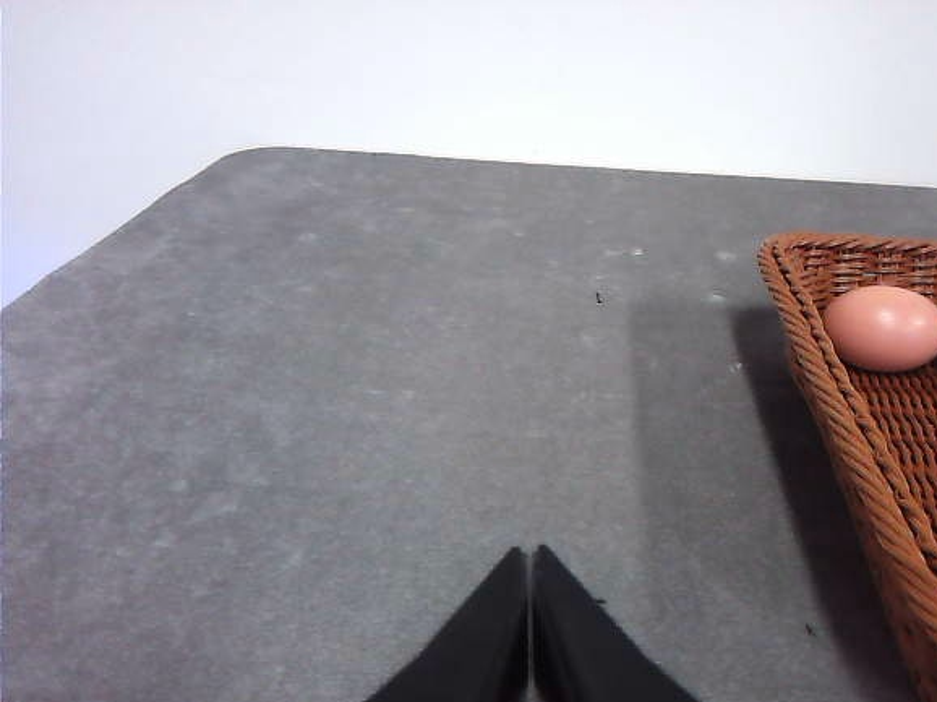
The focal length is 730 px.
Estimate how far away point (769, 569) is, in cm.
28.1
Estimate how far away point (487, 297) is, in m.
0.47
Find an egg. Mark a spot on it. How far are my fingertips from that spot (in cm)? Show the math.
Where the fingertips would meet: pixel (537, 566), depth: about 12.3 cm
Egg: pixel (884, 328), depth: about 36.7 cm
Forward = object depth - fingertip depth = 36.7 - 12.3 = 24.4 cm
Right of the fingertips: about 17.4 cm
Down from the fingertips: about -6.0 cm
Total distance = sqrt(forward^2 + right^2 + down^2) = sqrt(24.4^2 + 17.4^2 + (-6.0)^2) = 30.6 cm
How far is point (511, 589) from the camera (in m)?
0.10
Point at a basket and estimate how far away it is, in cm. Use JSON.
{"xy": [934, 466], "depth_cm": 32.2}
